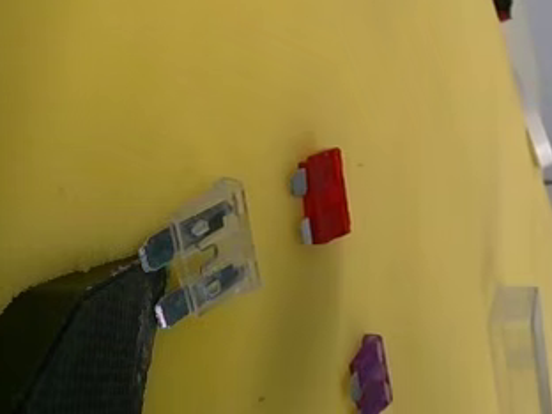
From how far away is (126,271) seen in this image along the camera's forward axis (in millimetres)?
87

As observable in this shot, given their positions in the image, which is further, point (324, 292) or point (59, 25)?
point (324, 292)

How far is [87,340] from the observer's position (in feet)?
0.244

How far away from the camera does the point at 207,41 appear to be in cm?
12.1

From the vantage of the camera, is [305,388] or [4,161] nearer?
[4,161]

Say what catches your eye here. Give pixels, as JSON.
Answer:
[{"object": "clear fuse", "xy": [206, 257]}, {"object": "clear cover", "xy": [519, 374]}]

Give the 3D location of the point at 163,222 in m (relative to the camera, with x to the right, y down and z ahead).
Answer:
(-0.016, 0.002, 0.104)

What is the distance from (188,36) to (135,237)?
37mm

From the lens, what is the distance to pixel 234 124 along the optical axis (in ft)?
0.414

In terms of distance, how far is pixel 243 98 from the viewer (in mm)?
130

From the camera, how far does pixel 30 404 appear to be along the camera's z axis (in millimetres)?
64

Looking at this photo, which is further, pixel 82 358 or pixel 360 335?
pixel 360 335

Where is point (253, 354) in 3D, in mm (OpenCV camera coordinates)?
(-4, 26, 123)

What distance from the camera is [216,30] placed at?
0.124 m

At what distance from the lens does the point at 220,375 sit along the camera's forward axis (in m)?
0.112

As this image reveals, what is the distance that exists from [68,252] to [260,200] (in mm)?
52

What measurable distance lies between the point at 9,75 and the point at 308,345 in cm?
8.6
